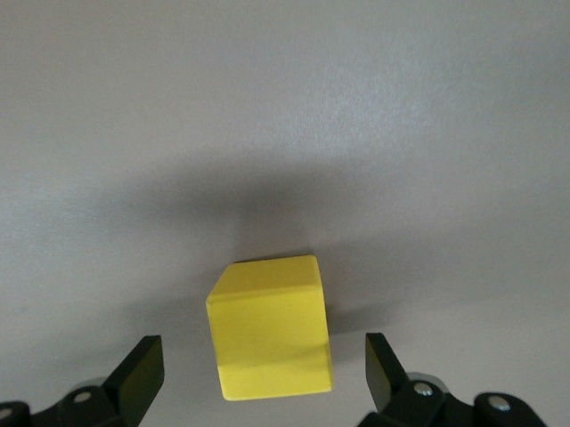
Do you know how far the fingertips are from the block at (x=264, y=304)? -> about 2.6 cm
